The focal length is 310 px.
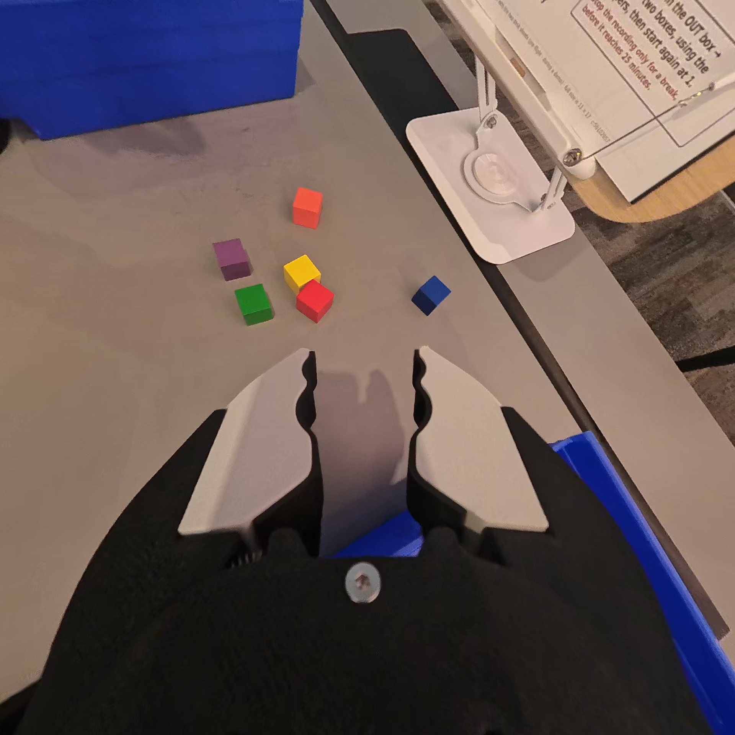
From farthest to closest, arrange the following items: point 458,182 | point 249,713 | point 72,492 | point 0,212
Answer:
point 458,182, point 0,212, point 72,492, point 249,713

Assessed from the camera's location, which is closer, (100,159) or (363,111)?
(100,159)

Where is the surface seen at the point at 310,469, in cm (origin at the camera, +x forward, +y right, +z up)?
(7.4, -1.4, -2.5)

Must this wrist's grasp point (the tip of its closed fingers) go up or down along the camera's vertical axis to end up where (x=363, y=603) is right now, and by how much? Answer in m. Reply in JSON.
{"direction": "down", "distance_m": 0.044}

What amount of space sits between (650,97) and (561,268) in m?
0.200

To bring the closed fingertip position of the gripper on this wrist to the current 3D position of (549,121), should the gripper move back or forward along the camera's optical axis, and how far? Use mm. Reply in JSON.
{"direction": "forward", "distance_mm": 89}

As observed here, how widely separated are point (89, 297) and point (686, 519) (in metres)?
0.627

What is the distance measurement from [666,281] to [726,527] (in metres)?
1.655

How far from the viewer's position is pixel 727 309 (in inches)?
59.52

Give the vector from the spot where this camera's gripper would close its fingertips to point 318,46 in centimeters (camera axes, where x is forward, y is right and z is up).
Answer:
(26.2, -6.4, 41.8)

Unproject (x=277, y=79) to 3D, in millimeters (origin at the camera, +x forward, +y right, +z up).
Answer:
(346, -101, 324)

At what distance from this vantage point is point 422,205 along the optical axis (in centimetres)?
37.1

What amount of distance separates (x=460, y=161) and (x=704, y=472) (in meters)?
0.470

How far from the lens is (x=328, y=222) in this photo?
1.113 ft

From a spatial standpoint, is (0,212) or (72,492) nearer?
(72,492)

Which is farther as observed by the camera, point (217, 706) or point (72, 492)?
point (72, 492)

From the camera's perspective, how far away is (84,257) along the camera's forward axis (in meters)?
0.278

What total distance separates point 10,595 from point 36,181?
34.3cm

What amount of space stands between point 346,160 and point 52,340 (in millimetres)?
343

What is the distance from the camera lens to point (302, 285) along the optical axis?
0.287 metres

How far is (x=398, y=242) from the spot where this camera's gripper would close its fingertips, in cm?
24.9

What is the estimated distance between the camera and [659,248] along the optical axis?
1.537 meters

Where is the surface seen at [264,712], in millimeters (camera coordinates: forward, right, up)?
(38, -13, -43)

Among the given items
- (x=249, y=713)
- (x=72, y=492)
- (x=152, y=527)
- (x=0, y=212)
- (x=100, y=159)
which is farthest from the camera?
(x=100, y=159)

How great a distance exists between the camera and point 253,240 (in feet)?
1.035

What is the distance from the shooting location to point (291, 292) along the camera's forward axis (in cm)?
30.9

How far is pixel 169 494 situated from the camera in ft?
0.225
